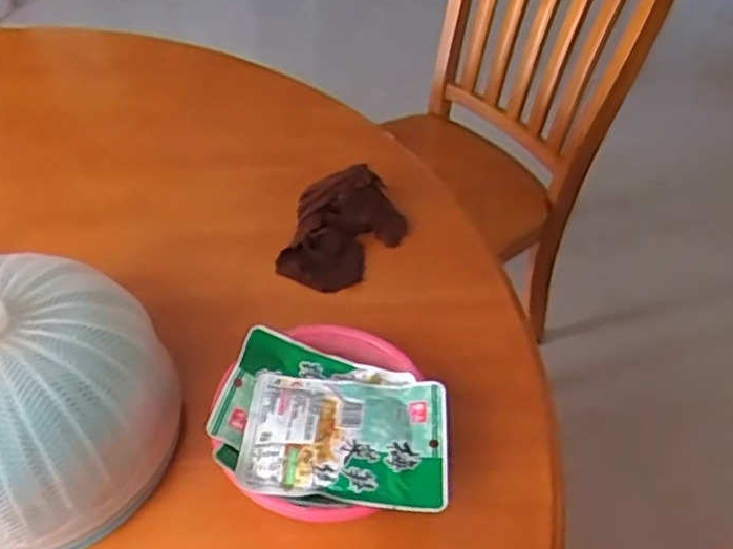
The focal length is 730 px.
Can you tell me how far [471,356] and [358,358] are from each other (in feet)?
0.365

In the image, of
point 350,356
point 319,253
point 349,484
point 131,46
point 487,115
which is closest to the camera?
point 349,484

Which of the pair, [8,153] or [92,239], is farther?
[8,153]

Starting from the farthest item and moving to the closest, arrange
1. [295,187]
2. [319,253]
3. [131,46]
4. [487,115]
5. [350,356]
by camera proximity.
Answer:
1. [487,115]
2. [131,46]
3. [295,187]
4. [319,253]
5. [350,356]

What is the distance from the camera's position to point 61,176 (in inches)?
32.67

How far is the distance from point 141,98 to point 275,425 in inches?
20.82

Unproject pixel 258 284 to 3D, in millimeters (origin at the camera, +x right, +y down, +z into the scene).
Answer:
(-107, 10, 720)

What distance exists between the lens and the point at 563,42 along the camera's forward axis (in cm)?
121.4

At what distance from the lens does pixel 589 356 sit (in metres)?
1.620

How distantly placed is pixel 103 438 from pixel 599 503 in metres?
1.372

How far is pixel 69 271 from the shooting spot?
0.562 metres

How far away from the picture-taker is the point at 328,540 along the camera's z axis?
0.548m

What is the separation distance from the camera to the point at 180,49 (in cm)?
97.0

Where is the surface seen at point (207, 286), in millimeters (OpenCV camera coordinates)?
(-159, 11, 720)

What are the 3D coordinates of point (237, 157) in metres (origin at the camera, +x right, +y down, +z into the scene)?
(-0.150, -0.135, 0.850)

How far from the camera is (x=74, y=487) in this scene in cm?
49.2

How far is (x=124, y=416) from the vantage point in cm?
51.1

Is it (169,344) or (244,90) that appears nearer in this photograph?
(169,344)

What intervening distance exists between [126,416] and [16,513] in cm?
9.6

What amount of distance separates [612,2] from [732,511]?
1.156m

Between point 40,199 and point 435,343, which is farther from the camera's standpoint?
point 40,199

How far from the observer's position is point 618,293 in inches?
65.96

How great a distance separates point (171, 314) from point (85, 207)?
196 mm
